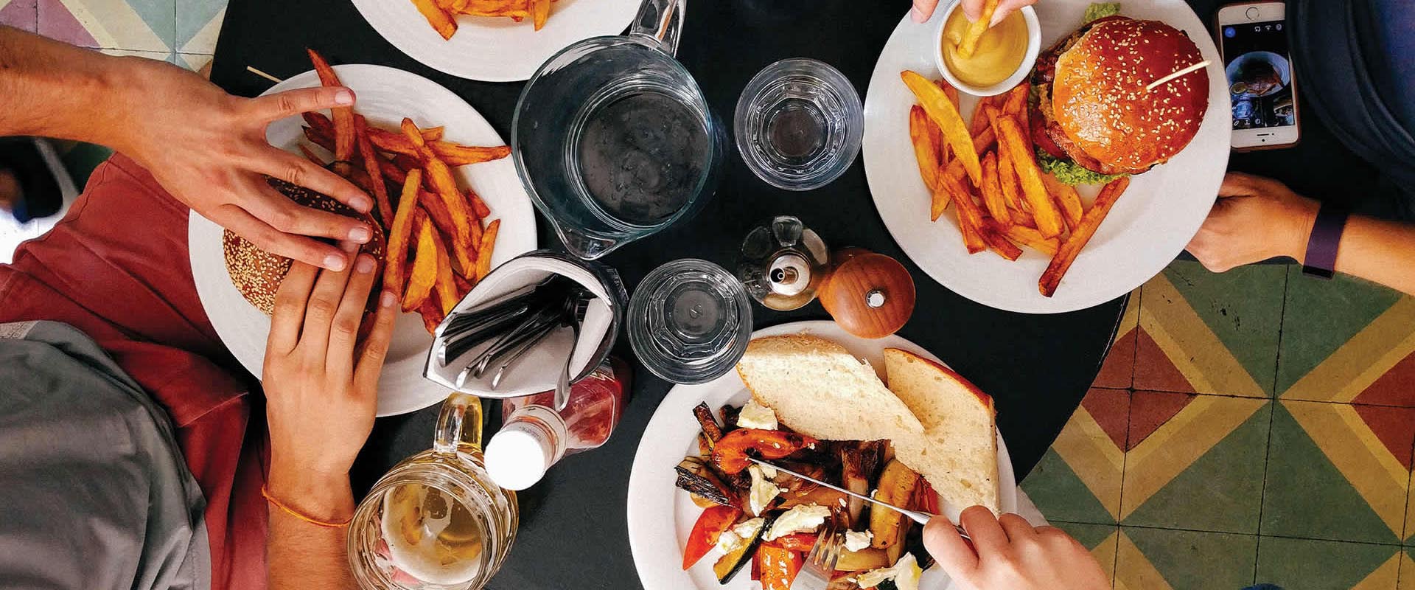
Q1. More than 990mm between the camera and the slice of white bread at pixel (824, 389)?
A1. no

Q2. How far from the camera would you say the metal knife at pixel (864, 497) is?
A2. 679mm

Q3. need distance the hamburger with sesame seed bun at pixel (1115, 99) to the white ceramic plate at pixel (379, 112)
A3. 499mm

Q4. What is the distance between the camera and the french fry at pixel (439, 149)?
A4. 659mm

Q5. What's the camera's distance to the hamburger with sesame seed bun at pixel (1115, 99)?
A5. 609mm

